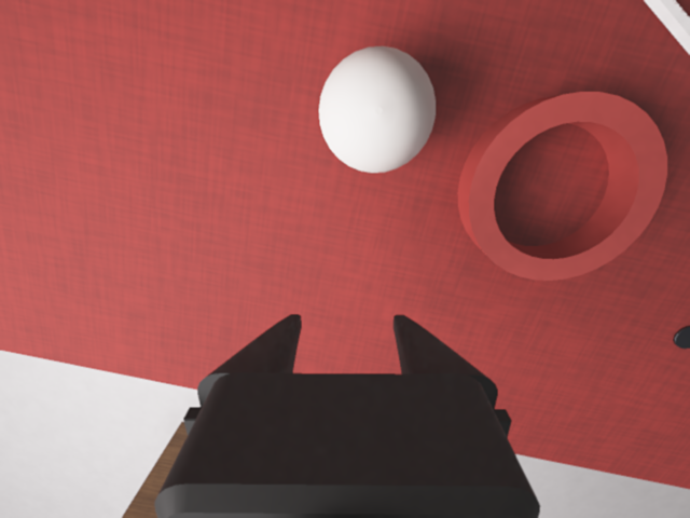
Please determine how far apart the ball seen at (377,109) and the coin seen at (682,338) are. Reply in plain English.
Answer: The ball seen at (377,109) and the coin seen at (682,338) are 10.7 inches apart.
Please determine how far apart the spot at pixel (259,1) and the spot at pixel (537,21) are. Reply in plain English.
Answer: The spot at pixel (259,1) and the spot at pixel (537,21) are 5.9 inches apart.
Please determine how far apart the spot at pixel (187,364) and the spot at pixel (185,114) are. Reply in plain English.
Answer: The spot at pixel (187,364) and the spot at pixel (185,114) are 7.5 inches apart.
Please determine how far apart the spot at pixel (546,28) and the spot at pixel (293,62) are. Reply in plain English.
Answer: The spot at pixel (546,28) and the spot at pixel (293,62) are 5.4 inches apart.
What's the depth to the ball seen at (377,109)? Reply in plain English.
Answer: Seen from the camera, the ball seen at (377,109) lies at a depth of 5.7 inches.
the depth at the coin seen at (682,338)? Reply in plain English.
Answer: From where the picture was taken, the coin seen at (682,338) is about 9.4 inches away.
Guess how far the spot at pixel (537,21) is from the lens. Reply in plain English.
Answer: Along the camera's viewing axis, the spot at pixel (537,21) is 7.1 inches out.
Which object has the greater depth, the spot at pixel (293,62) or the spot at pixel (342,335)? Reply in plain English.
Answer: Seen from the camera, of the spot at pixel (293,62) and the spot at pixel (342,335) the further one is the spot at pixel (342,335).
